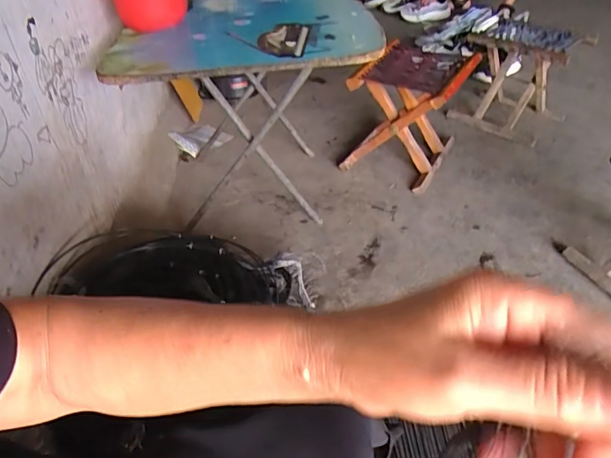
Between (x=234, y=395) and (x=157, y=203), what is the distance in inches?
41.82

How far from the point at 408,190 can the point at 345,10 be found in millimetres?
523

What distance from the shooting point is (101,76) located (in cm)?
83.3

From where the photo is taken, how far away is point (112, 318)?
10.58 inches

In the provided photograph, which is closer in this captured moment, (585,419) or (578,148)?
(585,419)

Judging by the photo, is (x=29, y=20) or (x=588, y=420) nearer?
(x=588, y=420)

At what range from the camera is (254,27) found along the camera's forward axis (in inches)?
41.40

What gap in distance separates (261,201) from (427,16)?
6.065 feet

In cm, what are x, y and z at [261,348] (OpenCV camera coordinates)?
(-2.2, 6.0, 22.2)

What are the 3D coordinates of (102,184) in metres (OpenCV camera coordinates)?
(-0.475, -0.104, 1.012)

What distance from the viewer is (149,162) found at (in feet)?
4.397

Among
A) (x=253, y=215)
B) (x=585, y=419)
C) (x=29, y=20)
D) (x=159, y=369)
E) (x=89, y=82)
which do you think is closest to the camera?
(x=585, y=419)

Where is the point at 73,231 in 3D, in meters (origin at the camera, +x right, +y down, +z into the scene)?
(-0.459, 0.005, 0.849)

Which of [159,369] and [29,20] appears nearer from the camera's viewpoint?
[159,369]

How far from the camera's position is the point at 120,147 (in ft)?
3.775

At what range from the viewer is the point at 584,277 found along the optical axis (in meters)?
1.129

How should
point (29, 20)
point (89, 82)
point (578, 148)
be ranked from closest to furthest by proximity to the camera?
point (29, 20)
point (89, 82)
point (578, 148)

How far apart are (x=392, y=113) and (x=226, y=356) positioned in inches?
47.62

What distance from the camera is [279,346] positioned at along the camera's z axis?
21.7 cm

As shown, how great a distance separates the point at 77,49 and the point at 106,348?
0.873m

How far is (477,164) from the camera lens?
143.2 cm

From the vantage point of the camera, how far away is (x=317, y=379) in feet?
0.682

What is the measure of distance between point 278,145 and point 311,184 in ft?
0.706
